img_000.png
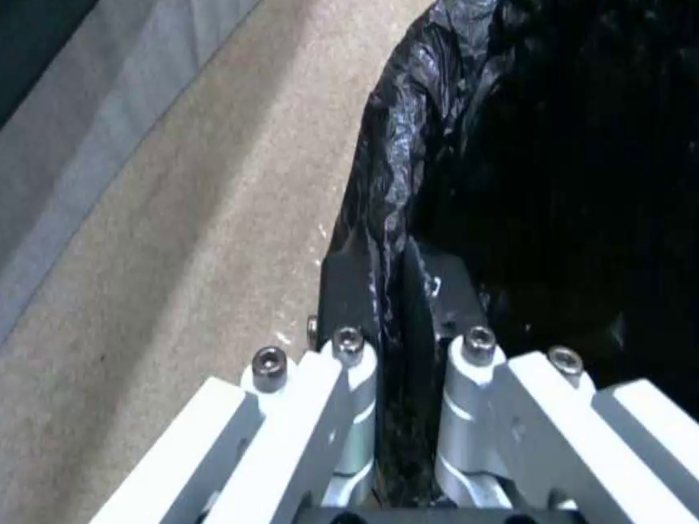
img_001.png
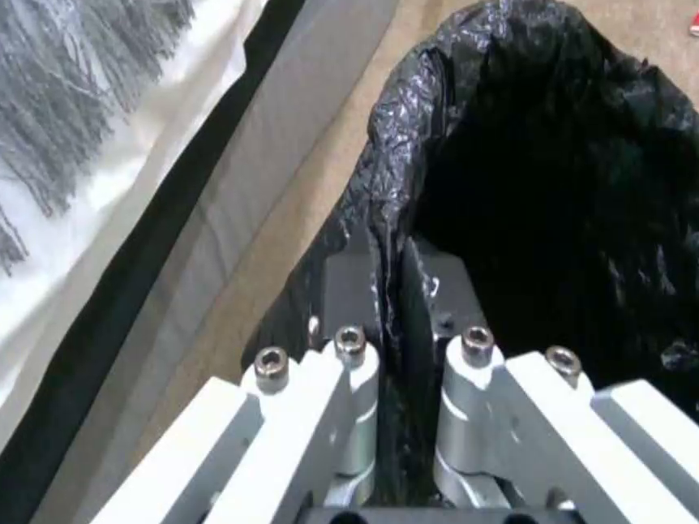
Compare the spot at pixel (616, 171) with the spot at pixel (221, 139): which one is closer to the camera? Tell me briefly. The spot at pixel (616, 171), I think.
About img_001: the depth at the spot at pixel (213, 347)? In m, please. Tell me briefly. The camera is 0.598 meters from the spot at pixel (213, 347).
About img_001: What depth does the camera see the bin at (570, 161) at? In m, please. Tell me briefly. About 0.191 meters from the camera.
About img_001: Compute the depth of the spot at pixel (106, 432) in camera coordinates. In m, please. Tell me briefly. I'd say 0.483 meters.
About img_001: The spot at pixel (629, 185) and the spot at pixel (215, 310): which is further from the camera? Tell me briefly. The spot at pixel (215, 310) lies farther out.
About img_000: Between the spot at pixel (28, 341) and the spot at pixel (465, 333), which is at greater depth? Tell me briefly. The spot at pixel (28, 341), by depth.
